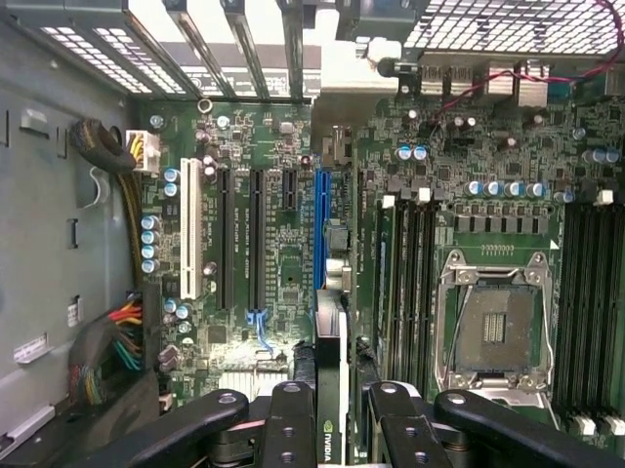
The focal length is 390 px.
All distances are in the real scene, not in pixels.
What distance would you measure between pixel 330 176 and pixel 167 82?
0.106 meters

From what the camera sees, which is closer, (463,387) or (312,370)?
(312,370)

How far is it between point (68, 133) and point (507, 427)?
0.208 m

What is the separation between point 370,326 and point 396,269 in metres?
0.041

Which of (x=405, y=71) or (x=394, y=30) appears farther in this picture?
(x=405, y=71)

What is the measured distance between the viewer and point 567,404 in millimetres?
255

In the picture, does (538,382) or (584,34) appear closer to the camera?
(584,34)

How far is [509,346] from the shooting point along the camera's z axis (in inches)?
9.95

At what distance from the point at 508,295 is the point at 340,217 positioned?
0.122 meters

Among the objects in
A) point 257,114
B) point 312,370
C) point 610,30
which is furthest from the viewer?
point 257,114

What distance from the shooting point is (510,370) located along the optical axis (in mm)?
253

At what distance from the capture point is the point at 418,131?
0.243 metres

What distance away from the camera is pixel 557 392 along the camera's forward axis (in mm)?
254

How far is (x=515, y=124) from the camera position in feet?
0.804

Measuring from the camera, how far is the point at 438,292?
0.250 m

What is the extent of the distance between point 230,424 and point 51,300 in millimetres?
128

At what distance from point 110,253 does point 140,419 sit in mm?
93

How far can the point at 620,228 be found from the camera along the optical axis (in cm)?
24.8

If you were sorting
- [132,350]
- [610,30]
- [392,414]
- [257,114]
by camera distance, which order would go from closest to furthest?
[392,414] < [610,30] < [132,350] < [257,114]

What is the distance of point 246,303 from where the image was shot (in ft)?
0.817

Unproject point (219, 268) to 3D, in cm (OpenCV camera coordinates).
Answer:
(-5.9, 1.9, 24.4)

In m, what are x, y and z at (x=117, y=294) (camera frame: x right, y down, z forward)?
(-0.116, 0.034, 0.229)

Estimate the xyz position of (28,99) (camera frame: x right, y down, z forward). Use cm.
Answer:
(-11.5, -5.6, 15.4)
